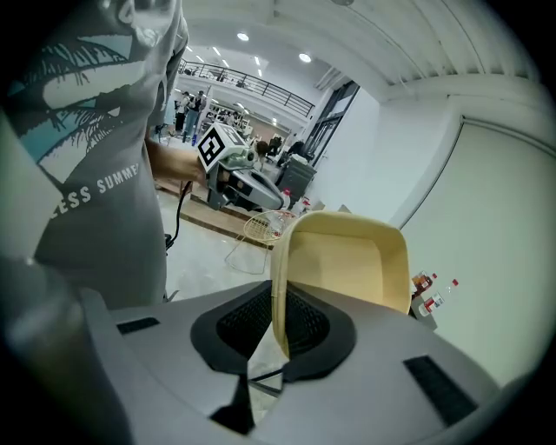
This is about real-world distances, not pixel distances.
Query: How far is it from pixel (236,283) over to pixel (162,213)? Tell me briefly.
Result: About 131 centimetres.
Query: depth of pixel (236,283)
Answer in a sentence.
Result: I'd say 121 centimetres.
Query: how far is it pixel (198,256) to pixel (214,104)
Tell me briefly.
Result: roughly 638 centimetres
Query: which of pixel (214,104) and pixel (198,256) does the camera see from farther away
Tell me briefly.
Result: Pixel (214,104), I'd say.
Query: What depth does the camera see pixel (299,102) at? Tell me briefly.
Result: Roughly 448 centimetres.
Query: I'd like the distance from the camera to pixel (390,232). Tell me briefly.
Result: 13 centimetres.
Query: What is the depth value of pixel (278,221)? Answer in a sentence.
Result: The camera is 161 centimetres from pixel (278,221).
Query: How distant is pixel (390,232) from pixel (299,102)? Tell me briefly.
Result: About 671 centimetres, straight-line.
